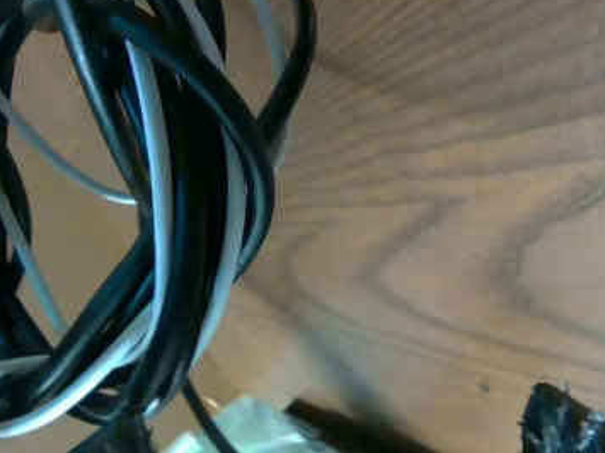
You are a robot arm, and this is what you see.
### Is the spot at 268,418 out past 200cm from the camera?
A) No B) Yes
A

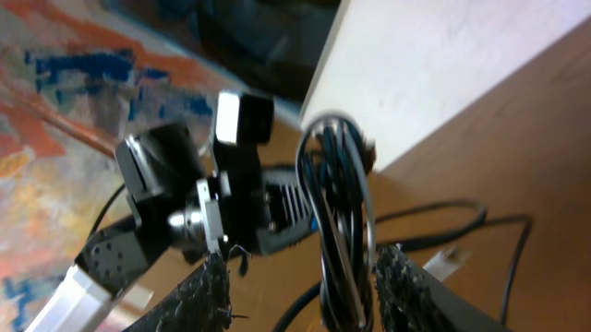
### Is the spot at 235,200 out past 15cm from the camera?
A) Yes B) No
A

